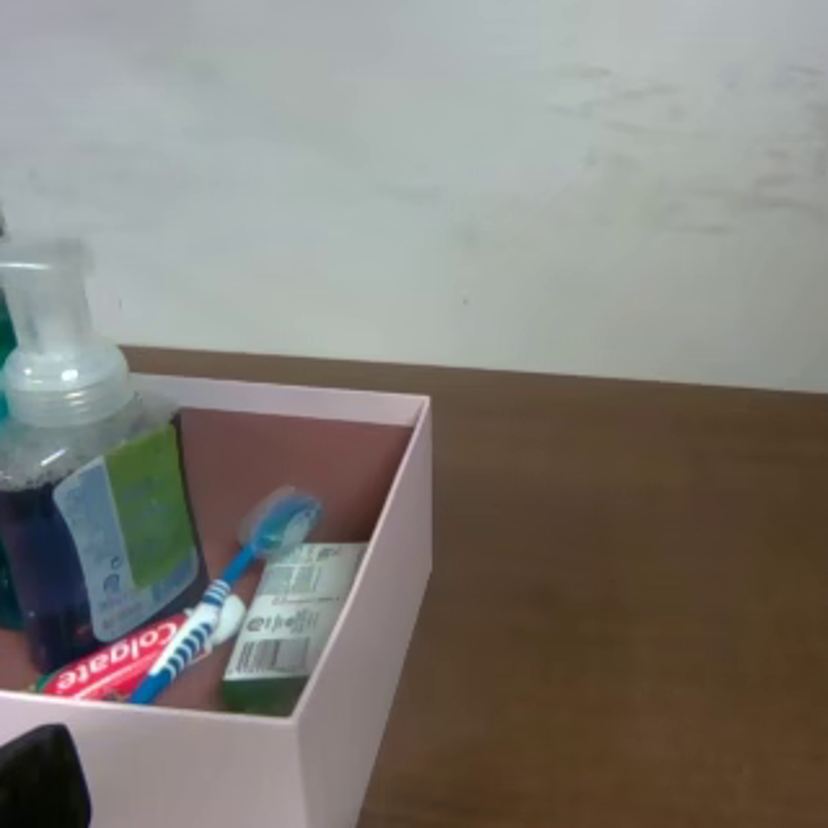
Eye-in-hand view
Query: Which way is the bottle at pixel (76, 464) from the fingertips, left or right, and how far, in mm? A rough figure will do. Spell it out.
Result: Left by one hundred forty-nine millimetres
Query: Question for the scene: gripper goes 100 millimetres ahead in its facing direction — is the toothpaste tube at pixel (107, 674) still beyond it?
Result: Yes
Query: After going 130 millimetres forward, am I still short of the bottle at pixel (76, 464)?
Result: Yes
